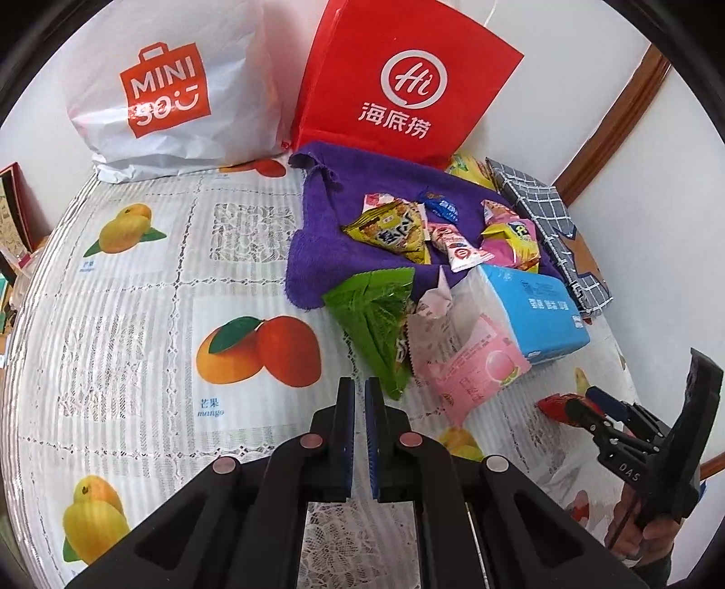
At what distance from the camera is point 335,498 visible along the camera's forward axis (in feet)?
0.211

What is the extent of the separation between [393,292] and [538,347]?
0.126m

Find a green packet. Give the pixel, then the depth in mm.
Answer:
[376, 313], 172 mm

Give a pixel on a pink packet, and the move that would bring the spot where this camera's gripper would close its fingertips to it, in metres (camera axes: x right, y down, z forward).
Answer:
(471, 367), offset (0.076, 0.000, 0.042)

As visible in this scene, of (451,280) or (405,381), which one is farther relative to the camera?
(451,280)

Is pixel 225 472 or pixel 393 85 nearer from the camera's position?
pixel 225 472

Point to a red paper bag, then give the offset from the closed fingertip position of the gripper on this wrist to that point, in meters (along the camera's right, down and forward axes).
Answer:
[408,77], offset (0.060, -0.317, 0.106)

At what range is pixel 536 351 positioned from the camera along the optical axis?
0.181 m

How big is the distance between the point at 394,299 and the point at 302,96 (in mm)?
313

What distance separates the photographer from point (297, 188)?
0.284m

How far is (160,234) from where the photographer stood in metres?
0.190

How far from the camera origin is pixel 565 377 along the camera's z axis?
265mm

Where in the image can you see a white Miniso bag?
(168, 86)

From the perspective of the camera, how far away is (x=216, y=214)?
223 mm

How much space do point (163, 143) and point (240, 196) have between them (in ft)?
0.374

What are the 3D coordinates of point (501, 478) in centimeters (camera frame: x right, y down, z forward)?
(3.8, 4.3, 5.7)

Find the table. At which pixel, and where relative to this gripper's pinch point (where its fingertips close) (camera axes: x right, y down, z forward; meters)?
(136,295), offset (-0.163, -0.049, 0.026)

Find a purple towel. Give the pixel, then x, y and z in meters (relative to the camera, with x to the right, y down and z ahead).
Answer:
[317,236], at (-0.029, -0.056, 0.193)

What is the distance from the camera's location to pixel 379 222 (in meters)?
0.222

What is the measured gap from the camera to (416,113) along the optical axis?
28.3 centimetres

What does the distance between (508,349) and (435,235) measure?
14.3 cm

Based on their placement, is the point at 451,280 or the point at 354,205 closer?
the point at 451,280

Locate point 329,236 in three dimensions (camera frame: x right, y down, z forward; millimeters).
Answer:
(-21, -58, 198)
